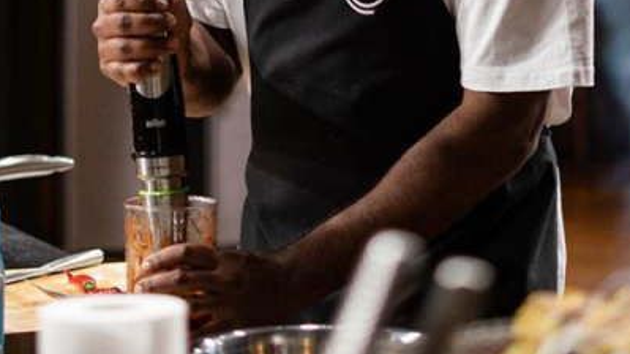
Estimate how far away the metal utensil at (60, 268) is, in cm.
213.3
